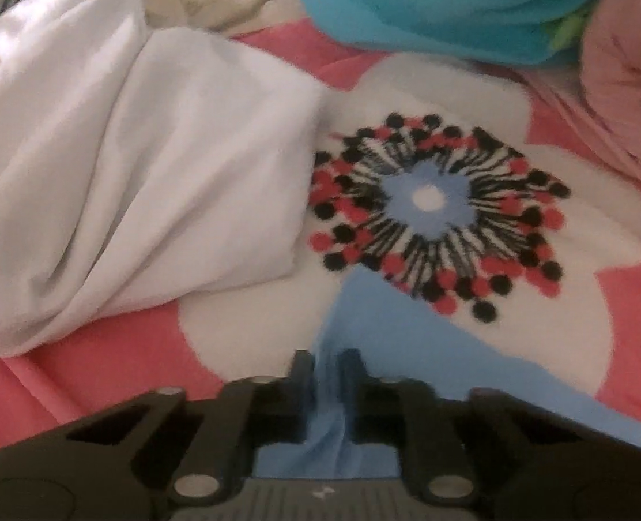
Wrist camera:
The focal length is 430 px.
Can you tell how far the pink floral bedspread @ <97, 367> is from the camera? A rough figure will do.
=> approximately 0.17 metres
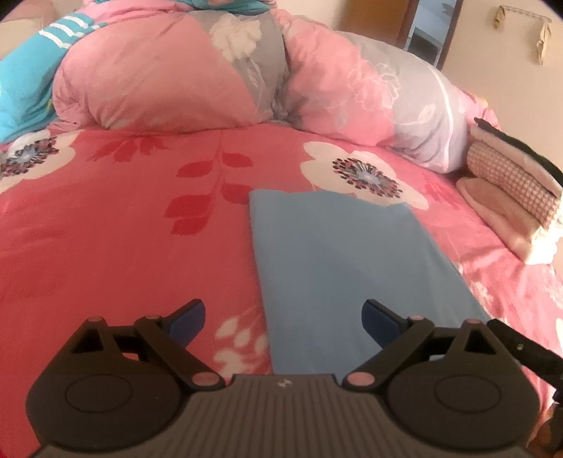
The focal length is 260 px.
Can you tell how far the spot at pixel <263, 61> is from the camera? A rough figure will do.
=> approximately 0.38 metres
